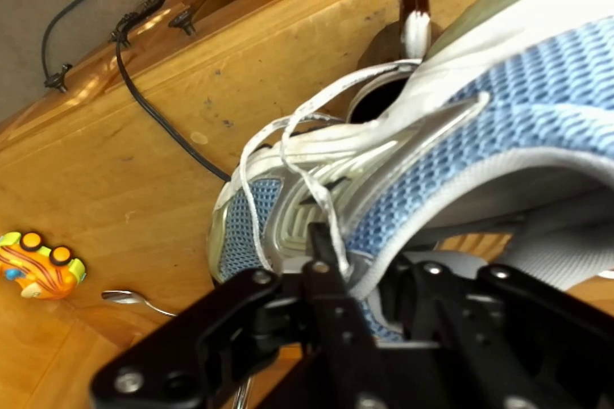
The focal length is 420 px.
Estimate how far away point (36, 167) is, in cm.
48.6
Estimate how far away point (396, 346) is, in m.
0.096
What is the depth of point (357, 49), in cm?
30.1
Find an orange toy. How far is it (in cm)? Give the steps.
Location: (40, 266)
Opposite edges: (22, 296), (47, 246)
Span in the image = sqrt((47 - 22)**2 + (296 - 246)**2) = 56 px
Real span ~ 7.6 cm
Distance = focal length * real span / span in the image = 420 * 7.6 / 56 = 57.0 cm
